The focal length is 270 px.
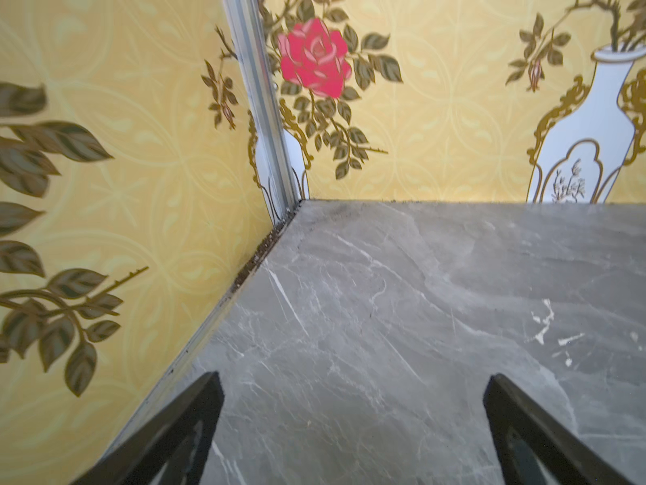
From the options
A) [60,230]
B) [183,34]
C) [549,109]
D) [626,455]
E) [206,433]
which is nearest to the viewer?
[206,433]

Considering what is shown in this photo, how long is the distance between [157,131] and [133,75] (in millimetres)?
54

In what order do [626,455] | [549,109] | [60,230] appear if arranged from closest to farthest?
[626,455] < [60,230] < [549,109]

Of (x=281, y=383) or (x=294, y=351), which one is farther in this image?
(x=294, y=351)

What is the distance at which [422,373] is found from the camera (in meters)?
0.246

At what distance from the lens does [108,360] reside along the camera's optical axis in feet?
0.963

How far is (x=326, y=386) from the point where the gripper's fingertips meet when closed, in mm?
177

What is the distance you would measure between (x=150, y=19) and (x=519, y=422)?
44.5 centimetres

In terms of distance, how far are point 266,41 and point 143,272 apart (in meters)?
0.383

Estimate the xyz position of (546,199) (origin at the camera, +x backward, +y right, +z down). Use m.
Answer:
(-0.446, 0.401, -0.072)

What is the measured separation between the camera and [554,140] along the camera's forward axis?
1.307 ft

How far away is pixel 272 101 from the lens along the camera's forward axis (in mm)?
492

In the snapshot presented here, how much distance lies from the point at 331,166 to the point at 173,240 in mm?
304

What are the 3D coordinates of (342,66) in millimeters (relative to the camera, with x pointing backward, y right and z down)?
(-436, 34, -269)

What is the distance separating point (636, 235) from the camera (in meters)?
0.329

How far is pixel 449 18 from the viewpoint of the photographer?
0.356 m

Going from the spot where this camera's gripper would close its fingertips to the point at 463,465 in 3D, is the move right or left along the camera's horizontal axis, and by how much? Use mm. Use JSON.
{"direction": "right", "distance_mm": 92}

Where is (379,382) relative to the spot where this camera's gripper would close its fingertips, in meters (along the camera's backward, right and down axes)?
(-0.152, 0.044, 0.072)

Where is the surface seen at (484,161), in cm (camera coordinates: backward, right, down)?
(-44.4, 28.3, -13.2)

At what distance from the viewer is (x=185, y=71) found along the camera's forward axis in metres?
0.361

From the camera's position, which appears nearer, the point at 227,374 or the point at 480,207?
the point at 227,374

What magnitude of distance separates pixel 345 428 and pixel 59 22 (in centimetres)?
39.5

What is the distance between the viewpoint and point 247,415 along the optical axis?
0.821ft

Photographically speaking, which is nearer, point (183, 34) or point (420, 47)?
point (183, 34)

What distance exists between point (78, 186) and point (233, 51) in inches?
12.02

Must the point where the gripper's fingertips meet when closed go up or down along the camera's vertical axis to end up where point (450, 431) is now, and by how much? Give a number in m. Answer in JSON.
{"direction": "down", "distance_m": 0.090}

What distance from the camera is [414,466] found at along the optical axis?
19.5 cm
